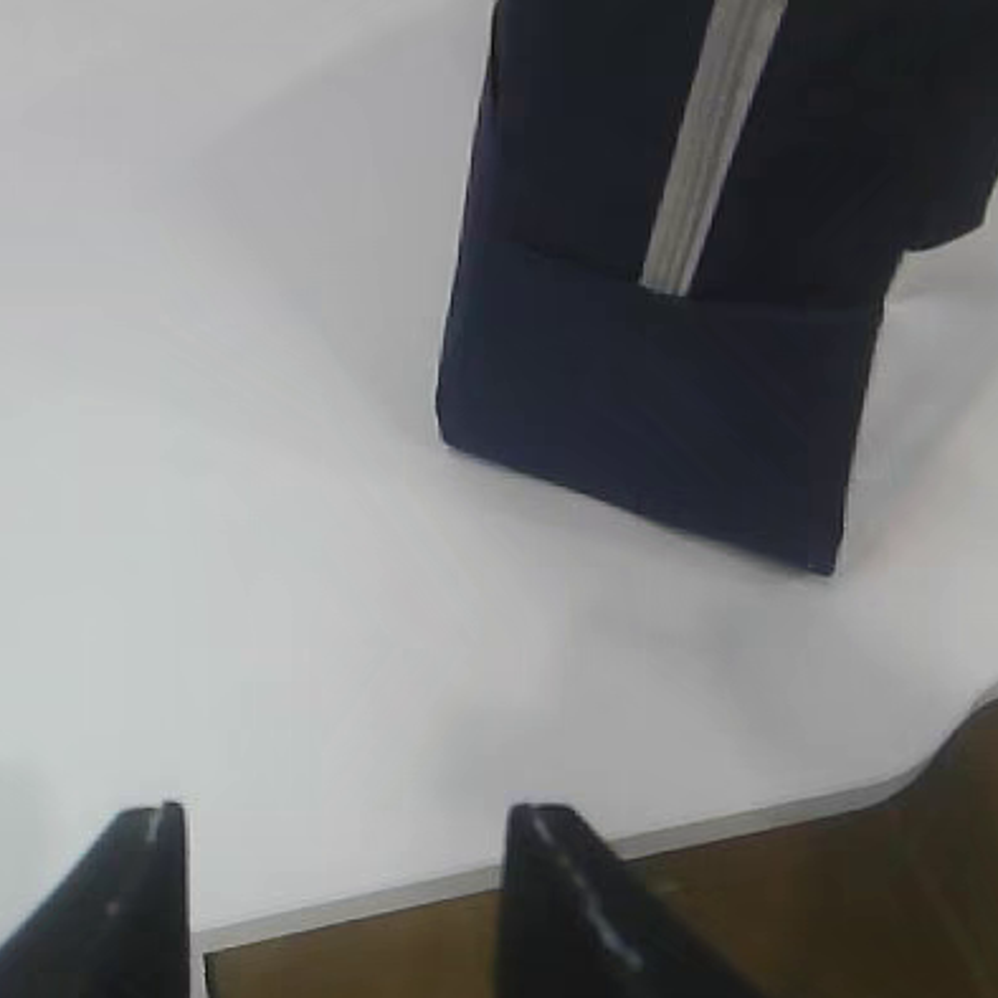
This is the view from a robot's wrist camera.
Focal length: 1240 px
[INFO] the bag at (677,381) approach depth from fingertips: 27.0 cm
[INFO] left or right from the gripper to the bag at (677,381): Right
